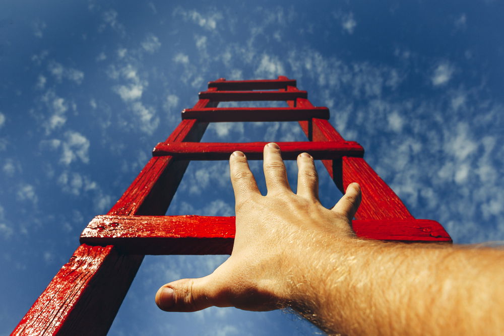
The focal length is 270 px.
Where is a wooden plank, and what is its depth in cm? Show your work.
Location: (224, 233)
Edge pixels: (80, 236), (443, 230)
Apparent span = √((443 - 80)² + (236 - 230)²) = 363 px
True span ≈ 54.0 cm
Depth = focal length × true span / apparent span = 270 × 54.0 / 363 = 40.2 cm
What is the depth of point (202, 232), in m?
0.399
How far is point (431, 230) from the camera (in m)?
0.396
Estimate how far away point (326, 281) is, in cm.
26.6
